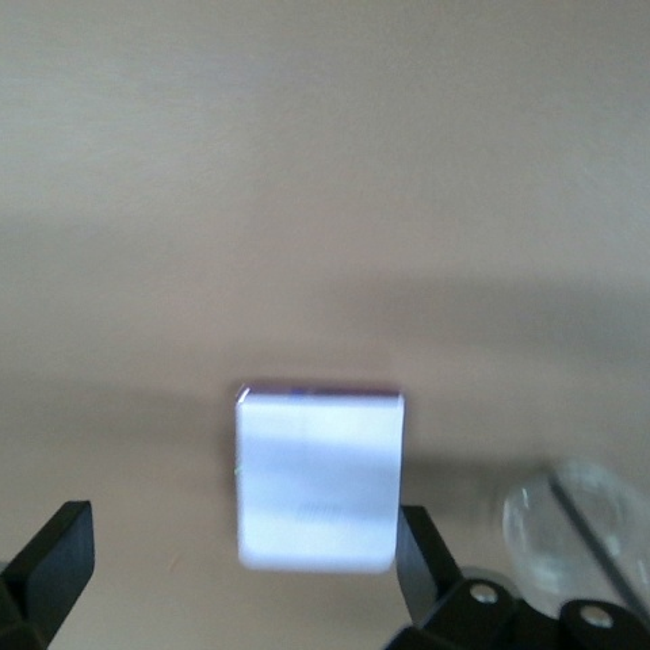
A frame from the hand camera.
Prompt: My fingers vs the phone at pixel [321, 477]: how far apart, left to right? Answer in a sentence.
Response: Centering the tool tip on the phone at pixel [321, 477] calls for a sideways translation of 0.028 metres right.

